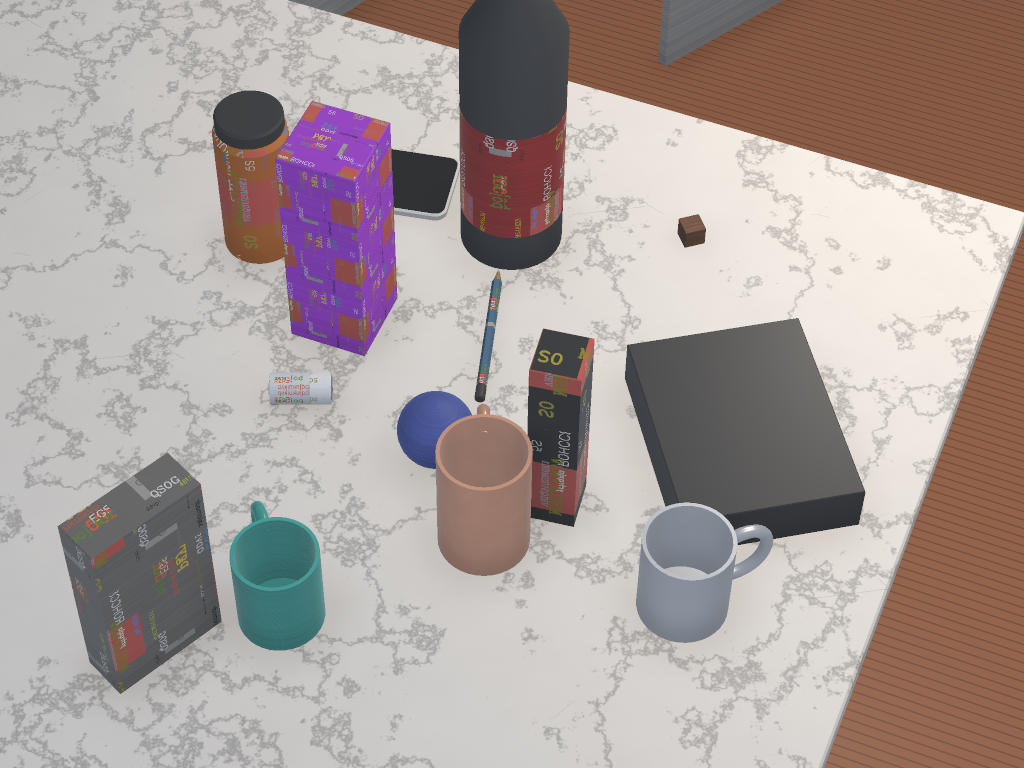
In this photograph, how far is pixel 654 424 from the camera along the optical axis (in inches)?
72.63

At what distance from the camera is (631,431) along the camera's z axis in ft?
6.221

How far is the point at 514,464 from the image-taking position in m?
1.793

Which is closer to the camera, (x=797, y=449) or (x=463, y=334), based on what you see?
(x=797, y=449)

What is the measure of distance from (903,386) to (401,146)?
50.3 centimetres

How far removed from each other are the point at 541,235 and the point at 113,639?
53.3cm

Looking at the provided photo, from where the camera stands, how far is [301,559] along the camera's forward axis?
1770 millimetres

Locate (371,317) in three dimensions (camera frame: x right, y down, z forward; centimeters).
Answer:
(-11.6, -5.5, 192.8)

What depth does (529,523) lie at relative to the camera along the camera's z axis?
179.9 centimetres

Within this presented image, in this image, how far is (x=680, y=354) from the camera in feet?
6.203

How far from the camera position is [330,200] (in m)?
1.810

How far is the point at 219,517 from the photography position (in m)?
1.837

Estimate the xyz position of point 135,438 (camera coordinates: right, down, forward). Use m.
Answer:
(-0.303, 0.044, 1.886)

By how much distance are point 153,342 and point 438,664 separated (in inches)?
15.65

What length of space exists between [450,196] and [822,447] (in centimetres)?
42.6

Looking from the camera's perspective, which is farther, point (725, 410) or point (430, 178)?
point (430, 178)

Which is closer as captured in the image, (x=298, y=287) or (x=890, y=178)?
(x=298, y=287)
